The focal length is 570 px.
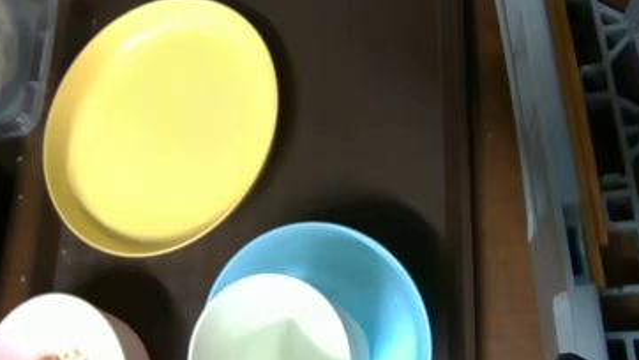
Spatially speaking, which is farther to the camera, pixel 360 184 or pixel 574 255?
pixel 360 184

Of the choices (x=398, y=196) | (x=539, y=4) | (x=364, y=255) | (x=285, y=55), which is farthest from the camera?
(x=285, y=55)

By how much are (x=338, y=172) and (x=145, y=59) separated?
0.176 m

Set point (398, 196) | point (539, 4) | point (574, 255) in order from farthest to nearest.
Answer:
1. point (398, 196)
2. point (539, 4)
3. point (574, 255)

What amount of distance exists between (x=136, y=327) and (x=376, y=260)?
6.71 inches

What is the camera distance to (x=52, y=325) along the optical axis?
35.2cm

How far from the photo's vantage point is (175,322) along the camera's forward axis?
14.02 inches

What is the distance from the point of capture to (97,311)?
319 millimetres

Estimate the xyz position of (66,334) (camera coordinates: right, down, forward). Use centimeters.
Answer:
(-16.7, 10.2, 35.7)

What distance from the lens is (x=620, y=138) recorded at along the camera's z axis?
295 mm

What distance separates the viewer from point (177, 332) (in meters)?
0.354

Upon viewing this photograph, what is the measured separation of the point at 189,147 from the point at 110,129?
0.235ft

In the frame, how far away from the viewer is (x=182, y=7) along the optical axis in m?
0.400

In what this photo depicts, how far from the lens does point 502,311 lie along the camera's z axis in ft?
1.004

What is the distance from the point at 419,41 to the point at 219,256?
0.180 metres

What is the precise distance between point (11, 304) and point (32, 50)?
20.7 cm

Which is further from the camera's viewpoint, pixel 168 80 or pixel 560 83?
pixel 168 80

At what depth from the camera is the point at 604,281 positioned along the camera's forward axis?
11.24 inches

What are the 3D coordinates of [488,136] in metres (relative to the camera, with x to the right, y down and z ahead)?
(0.091, -0.024, 0.329)

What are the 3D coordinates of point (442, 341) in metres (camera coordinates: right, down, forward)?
(0.064, 0.085, 0.308)

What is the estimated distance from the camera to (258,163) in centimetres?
36.0

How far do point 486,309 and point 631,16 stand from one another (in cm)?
16.0

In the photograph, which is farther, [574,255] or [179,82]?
[179,82]
